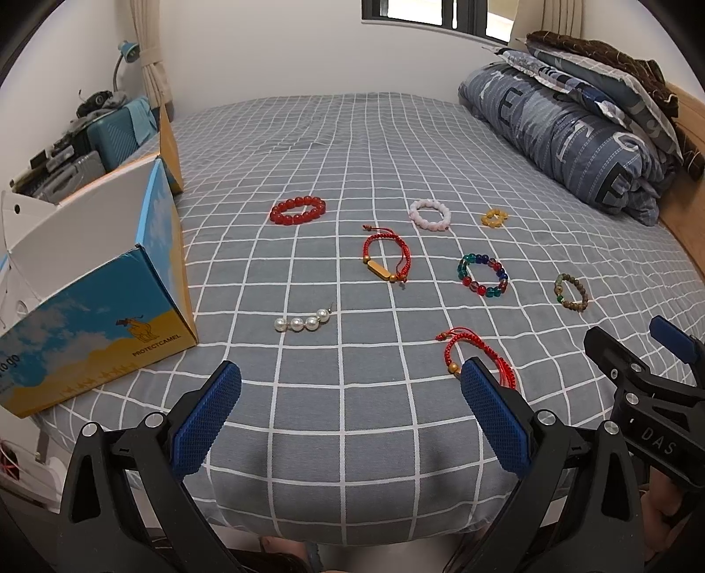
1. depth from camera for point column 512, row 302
Approx. 26 cm.
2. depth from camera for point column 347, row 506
Approx. 13 cm.
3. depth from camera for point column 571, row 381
Approx. 18 cm.
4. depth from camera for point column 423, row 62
Approx. 85 cm.
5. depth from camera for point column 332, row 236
Approx. 32 cm.
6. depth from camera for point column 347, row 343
Approx. 22 cm.
